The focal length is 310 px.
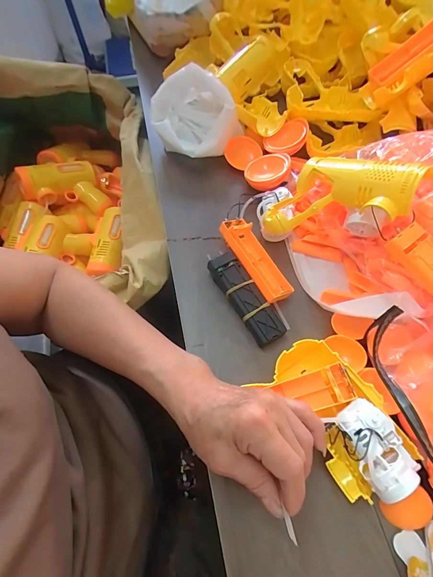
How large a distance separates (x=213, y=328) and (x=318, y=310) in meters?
0.117

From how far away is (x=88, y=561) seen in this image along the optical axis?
9.62 inches

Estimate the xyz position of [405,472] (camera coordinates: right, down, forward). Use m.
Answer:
(0.144, 0.141, 0.236)

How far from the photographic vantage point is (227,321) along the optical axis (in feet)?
1.111

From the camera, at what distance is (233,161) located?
1.397 feet

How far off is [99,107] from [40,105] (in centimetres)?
11.1

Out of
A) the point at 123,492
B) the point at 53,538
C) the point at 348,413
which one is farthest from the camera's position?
the point at 123,492

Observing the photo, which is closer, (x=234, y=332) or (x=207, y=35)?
(x=234, y=332)

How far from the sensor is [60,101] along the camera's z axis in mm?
592

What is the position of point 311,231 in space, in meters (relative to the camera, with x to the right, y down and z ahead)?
(0.114, -0.069, 0.374)

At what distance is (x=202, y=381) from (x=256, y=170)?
29.3 cm

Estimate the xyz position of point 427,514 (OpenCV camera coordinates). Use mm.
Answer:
(175, 188, 257)

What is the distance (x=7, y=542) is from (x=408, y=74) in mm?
578

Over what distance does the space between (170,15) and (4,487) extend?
0.655m

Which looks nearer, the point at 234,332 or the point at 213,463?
the point at 213,463

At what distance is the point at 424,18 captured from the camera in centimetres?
42.6

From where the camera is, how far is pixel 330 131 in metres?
0.475

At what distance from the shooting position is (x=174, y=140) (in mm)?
428

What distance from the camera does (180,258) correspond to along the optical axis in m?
0.378

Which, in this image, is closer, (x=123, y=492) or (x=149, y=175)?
(x=123, y=492)

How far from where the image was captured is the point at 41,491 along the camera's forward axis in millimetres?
194

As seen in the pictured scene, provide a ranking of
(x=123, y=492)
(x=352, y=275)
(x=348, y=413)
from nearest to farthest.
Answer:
(x=348, y=413), (x=123, y=492), (x=352, y=275)

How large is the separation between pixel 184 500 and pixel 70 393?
254 millimetres
